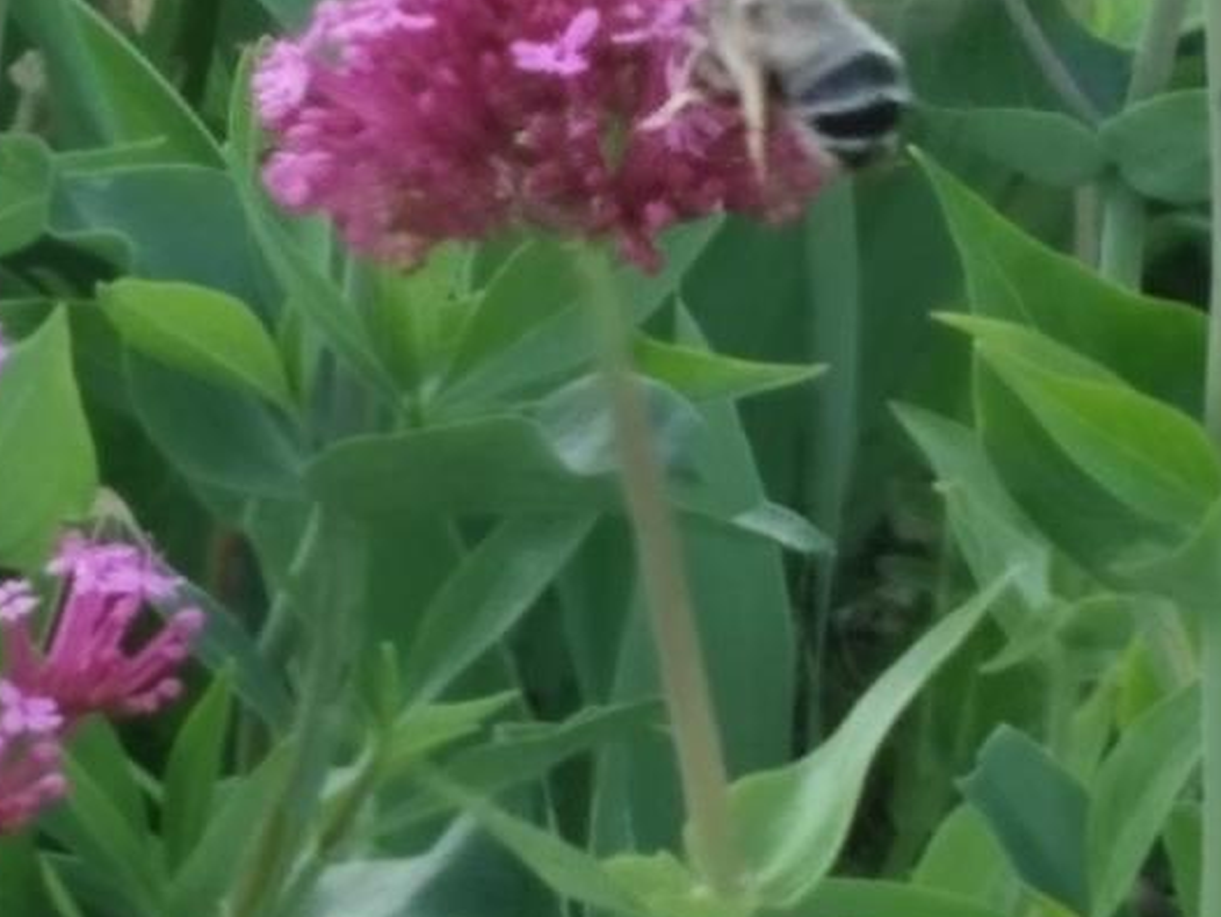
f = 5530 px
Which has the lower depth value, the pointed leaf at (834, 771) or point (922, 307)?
the pointed leaf at (834, 771)
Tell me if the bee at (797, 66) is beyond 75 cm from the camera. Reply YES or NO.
NO
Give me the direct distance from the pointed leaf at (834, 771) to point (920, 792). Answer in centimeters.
15.5 cm
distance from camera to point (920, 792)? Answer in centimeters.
52.2 cm
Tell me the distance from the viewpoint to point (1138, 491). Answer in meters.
0.394 m
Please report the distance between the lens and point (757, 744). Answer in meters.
0.488 m
